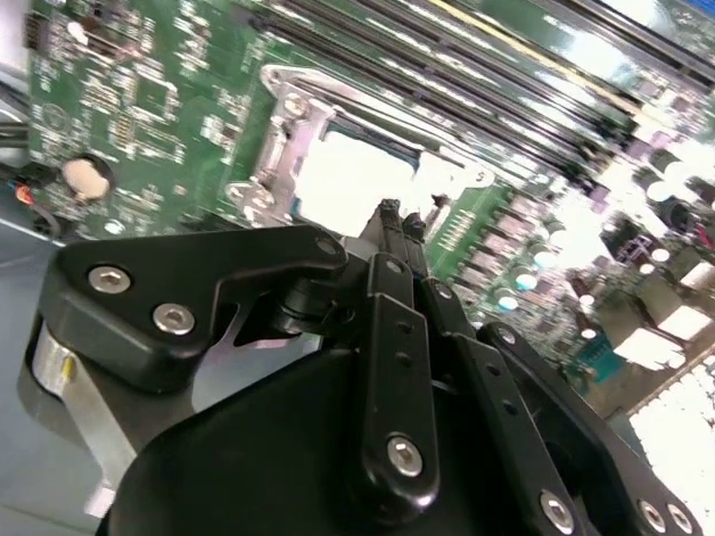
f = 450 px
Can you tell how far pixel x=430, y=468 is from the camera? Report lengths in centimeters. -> 6.3
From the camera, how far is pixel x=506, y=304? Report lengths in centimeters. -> 21.9
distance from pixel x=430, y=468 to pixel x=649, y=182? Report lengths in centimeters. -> 17.4
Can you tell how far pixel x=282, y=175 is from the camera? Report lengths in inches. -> 7.7
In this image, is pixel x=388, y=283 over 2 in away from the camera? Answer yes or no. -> Yes.
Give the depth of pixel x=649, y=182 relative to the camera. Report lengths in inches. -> 7.2
